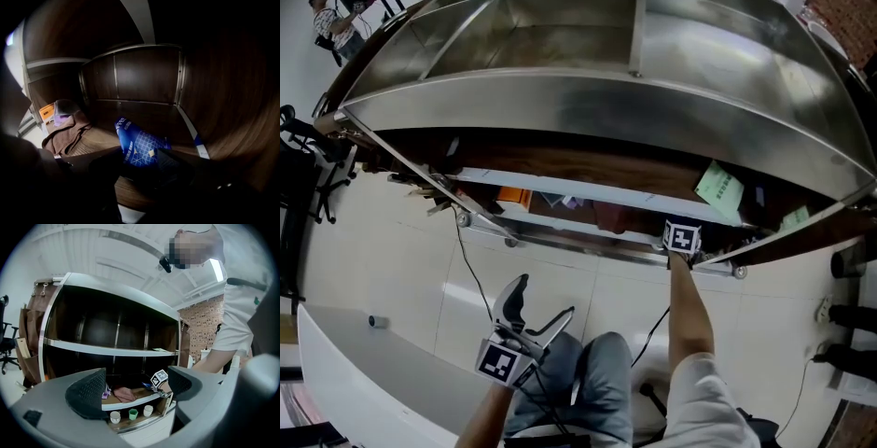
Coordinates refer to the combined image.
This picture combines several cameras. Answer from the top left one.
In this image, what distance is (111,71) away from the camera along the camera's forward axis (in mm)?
374

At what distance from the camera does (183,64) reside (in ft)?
0.867

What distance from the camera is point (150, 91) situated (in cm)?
39.1

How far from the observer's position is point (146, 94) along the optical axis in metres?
0.405

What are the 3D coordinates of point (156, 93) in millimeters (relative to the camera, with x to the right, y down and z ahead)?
(89, -115, 388)

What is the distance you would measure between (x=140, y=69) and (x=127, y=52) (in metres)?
0.125

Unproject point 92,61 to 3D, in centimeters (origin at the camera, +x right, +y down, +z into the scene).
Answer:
(-35.8, -37.8, 35.2)

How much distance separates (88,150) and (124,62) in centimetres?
44.2

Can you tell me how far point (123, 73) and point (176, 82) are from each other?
315 mm

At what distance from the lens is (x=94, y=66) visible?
0.374 meters

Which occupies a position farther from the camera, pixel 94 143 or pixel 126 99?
pixel 126 99

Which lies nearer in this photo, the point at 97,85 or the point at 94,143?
the point at 94,143

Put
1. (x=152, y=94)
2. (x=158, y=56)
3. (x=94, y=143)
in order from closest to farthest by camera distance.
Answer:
(x=94, y=143) → (x=158, y=56) → (x=152, y=94)

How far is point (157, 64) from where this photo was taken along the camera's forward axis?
0.994 feet

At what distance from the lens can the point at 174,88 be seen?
1.135ft

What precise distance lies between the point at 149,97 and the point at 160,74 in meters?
0.152

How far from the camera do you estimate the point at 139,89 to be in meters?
0.398
